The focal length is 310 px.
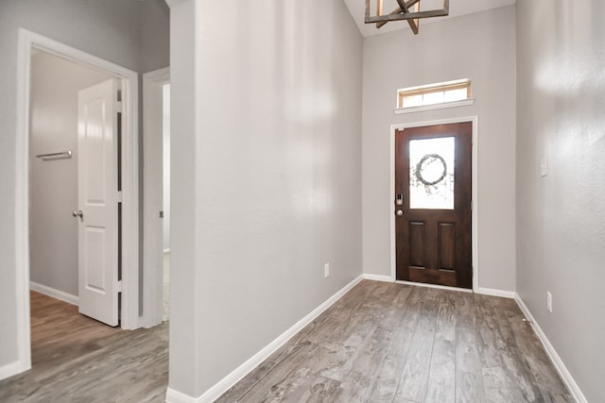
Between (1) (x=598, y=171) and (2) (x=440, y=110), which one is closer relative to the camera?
(1) (x=598, y=171)

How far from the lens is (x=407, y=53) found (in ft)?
13.3

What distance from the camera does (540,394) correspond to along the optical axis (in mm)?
1756

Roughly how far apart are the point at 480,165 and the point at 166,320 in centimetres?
374

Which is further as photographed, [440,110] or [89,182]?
[440,110]

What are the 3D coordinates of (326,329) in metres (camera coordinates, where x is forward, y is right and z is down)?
(2.64, 0.20, 1.08)

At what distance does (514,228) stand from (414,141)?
59.7 inches

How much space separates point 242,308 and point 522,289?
2862mm

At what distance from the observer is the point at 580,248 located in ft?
5.56

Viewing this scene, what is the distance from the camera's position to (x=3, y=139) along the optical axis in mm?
1938

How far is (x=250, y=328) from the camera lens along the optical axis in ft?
6.61

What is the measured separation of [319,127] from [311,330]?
1.82m

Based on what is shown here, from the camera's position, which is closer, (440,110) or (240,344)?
(240,344)

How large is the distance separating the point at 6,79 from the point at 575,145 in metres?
3.42

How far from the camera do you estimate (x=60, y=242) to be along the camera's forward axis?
3.41 meters

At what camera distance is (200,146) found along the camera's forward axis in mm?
1616

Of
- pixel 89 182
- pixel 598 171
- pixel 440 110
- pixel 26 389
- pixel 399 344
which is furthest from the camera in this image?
pixel 440 110

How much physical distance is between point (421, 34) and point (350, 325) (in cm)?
363

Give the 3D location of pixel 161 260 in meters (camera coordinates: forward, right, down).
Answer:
(2.82, -1.27, 0.54)

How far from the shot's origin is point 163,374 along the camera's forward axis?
1.97 meters

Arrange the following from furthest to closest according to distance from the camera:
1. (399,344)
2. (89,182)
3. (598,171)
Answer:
1. (89,182)
2. (399,344)
3. (598,171)

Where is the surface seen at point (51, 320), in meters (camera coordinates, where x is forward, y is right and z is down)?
(2.84, -2.28, 1.08)

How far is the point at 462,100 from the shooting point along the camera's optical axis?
371cm
